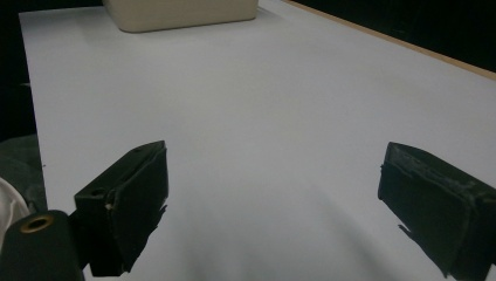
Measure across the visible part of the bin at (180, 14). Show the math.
Actual size ≈ 23.7 cm
Edge pixels: (111, 16), (255, 16)
Size in pixels = 255 − 111 = 144 px
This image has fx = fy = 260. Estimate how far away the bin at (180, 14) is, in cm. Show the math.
Depth = focal length × actual size ÷ size in pixels = 260 × 23.7 ÷ 144 = 42.8 cm
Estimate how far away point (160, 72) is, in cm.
30.3
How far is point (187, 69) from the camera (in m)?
0.31
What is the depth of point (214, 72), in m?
0.31
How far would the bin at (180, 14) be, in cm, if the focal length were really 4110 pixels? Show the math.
Depth = focal length × actual size ÷ size in pixels = 4110 × 23.7 ÷ 144 = 676.4 cm
